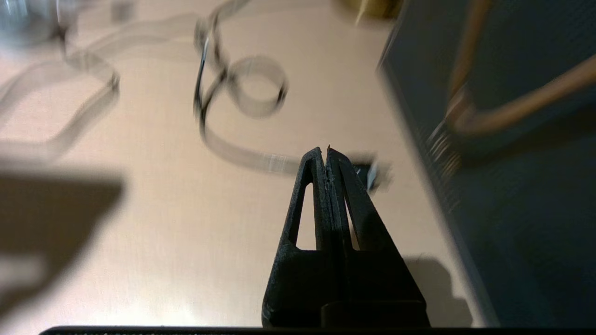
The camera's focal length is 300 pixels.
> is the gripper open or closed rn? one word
Closed
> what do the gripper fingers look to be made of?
They look like black plastic.
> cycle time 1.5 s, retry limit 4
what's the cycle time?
1.5 s
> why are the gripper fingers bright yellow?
They're not, they're black.
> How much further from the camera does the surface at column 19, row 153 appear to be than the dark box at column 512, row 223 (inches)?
3.3 inches
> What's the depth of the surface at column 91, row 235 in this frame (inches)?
9.3 inches
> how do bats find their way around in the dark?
Most bats use echolocation, making calls and listening for the echoes.
